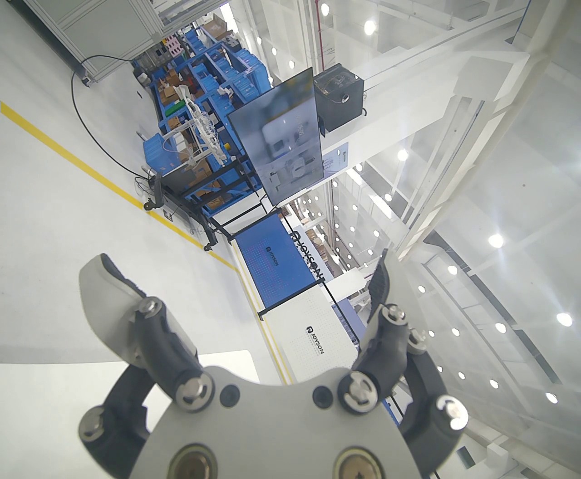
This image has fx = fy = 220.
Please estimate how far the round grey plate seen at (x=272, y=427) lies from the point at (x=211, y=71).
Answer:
5.05 metres
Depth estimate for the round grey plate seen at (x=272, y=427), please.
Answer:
0.05 metres
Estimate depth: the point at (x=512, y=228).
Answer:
3.67 metres
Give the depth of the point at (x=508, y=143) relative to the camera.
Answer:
3.38 metres
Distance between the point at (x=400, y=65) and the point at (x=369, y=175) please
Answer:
2.98 metres
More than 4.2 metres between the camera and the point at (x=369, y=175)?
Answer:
yes
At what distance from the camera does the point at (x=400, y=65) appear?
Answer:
3.04 metres
